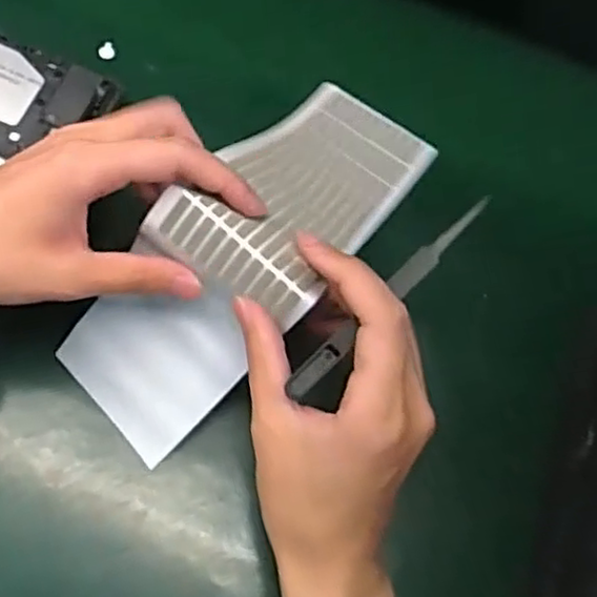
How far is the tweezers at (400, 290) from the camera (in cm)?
29.7
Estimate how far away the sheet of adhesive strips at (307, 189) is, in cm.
39.5
